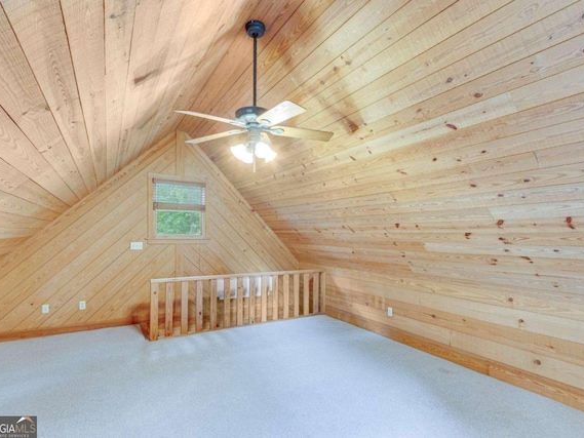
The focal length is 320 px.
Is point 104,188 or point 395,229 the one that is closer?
point 395,229

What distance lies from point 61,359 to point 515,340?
15.0 ft

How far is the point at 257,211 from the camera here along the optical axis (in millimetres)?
5575

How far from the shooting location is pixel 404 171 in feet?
8.75

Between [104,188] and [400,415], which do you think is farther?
[104,188]

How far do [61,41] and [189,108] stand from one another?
2.51 meters

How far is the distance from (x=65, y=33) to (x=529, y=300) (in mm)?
3653

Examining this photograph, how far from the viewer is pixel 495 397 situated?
2.65 metres

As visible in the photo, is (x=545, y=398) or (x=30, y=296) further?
(x=30, y=296)

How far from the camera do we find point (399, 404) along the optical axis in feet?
8.30

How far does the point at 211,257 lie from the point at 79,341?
6.60 feet

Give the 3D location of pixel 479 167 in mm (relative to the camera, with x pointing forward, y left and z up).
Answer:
(2185, -1295, 354)

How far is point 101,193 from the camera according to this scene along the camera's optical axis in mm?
4579

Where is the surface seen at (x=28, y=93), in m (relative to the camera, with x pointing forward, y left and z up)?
(1.26, 1.01, 0.48)

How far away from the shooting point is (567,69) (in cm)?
150

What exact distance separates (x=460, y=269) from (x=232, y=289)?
357 cm

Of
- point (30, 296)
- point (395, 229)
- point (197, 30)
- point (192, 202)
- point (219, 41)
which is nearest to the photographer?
point (197, 30)

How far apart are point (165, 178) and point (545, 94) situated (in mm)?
4650

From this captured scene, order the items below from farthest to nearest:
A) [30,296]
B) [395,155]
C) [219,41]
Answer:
[30,296], [395,155], [219,41]

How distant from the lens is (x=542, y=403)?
2.57 m

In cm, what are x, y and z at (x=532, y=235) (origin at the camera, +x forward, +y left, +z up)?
(236, -180, -12)

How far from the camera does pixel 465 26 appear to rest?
1609 millimetres

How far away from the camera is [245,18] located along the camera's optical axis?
2.11 metres
